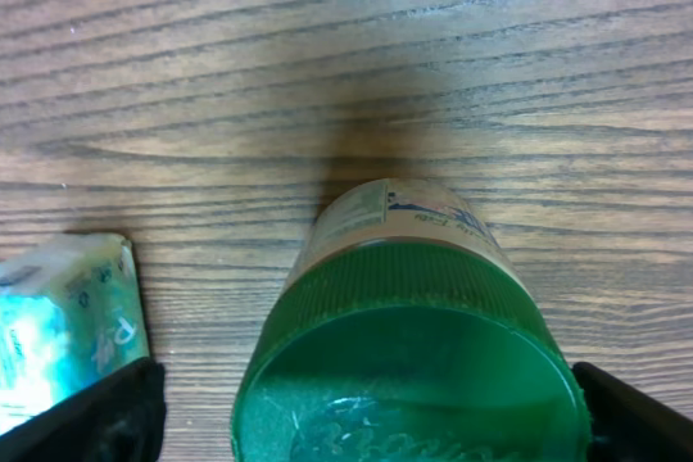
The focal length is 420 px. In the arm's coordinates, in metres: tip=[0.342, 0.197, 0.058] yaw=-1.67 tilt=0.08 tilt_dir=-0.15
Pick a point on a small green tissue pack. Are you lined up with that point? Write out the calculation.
Small green tissue pack: pixel (58, 334)
Going straight down, the gripper lands at: (374, 264)
Offset right in the image ≈ -0.089 m
Offset up in the image ≈ -0.003 m
Image right, in the arm's axes = (cos(yaw), sin(yaw)) = (cos(-1.67), sin(-1.67)) = (-0.099, -0.995)
Image up, in the arm's axes = (-sin(yaw), cos(yaw)) = (0.995, -0.099)
Move = offset right × image right + offset up × image up = -0.089 × (-0.099, -0.995) + (-0.003) × (0.995, -0.099) = (0.006, 0.089) m
New position = tip + move = (0.342, 0.197) + (0.006, 0.089) = (0.348, 0.286) m
Length of the move = √(0.006² + 0.089²) = 0.089 m
Lined up (within 0.02 m)? 0.089 ≥ 0.02, so no
